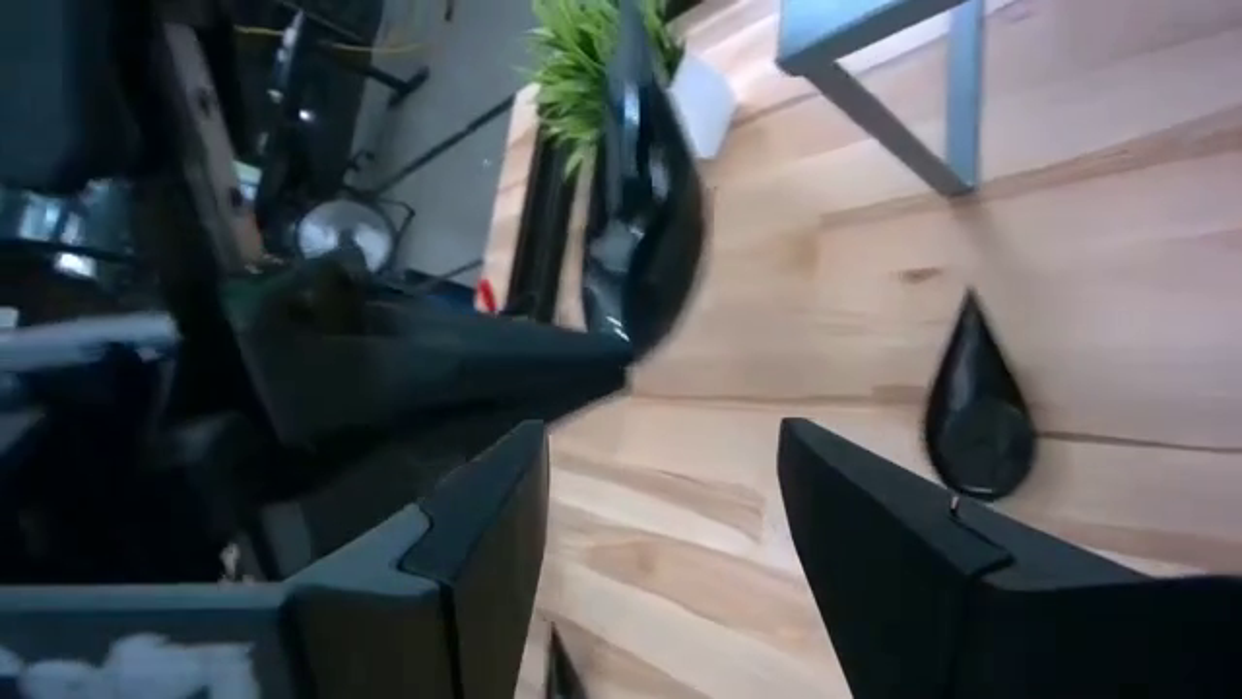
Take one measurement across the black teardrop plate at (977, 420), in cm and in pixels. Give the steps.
Actual span ≈ 4.4 cm
Edges: (924, 422), (1014, 381)
Span in pixels = √((1014 − 924)² + (422 − 381)²) = 99 px
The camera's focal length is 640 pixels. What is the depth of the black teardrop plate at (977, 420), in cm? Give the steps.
Distance = focal length × actual span / span in pixels = 640 × 4.4 / 99 = 28.4 cm
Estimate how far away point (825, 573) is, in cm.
9.0
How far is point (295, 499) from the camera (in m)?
0.136
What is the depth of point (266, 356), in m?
0.119
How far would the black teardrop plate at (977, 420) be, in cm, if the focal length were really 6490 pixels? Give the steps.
Distance = focal length × actual span / span in pixels = 6490 × 4.4 / 99 = 288.4 cm
